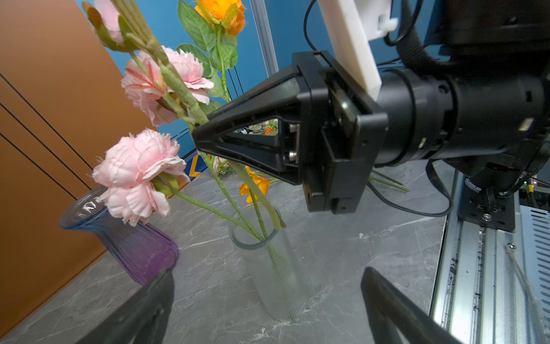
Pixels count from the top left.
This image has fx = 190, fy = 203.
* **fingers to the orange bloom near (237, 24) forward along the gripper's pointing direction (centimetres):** 26.7
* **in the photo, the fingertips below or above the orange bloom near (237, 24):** below
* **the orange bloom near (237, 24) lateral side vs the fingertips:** left
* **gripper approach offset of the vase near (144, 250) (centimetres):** 24.1
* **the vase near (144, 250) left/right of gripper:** left
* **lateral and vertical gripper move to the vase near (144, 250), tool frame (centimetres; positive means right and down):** [-26.4, 24.7]
